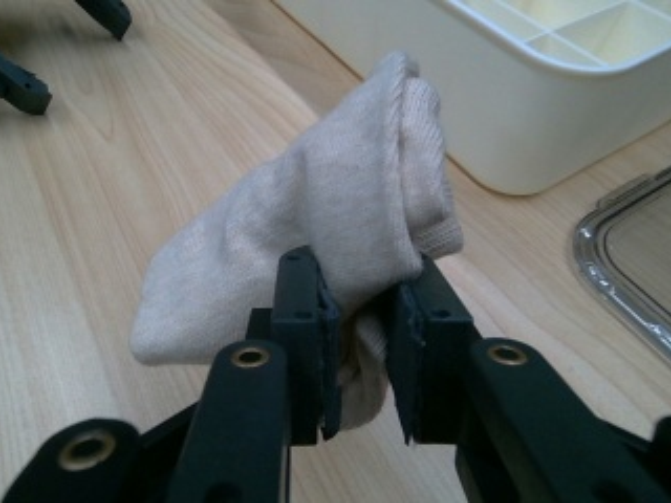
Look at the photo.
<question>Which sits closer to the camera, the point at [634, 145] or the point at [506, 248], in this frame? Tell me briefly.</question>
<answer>The point at [506, 248].</answer>
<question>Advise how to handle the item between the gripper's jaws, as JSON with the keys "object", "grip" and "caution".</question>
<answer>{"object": "folded beige fabric item", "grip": "firm but gentle pinch across the folded layers", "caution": "keep the layers together so it doesn't unfold"}</answer>
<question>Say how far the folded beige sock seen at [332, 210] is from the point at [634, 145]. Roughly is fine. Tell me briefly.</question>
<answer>About 0.24 m, straight-line.</answer>
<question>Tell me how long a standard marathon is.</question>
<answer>A standard marathon is 42.195 kilometres long, or about 26.2 miles.</answer>
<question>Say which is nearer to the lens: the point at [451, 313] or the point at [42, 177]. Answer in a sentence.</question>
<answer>It's the point at [451, 313].</answer>
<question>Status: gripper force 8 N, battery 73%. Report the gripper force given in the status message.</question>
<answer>8 N</answer>
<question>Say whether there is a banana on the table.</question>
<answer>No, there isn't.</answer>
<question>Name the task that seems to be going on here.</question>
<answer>Picking up and moving a folded sock, perhaps to store it.</answer>
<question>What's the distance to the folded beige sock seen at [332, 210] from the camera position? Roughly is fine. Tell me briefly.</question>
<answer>Depth: 0.09 m.</answer>
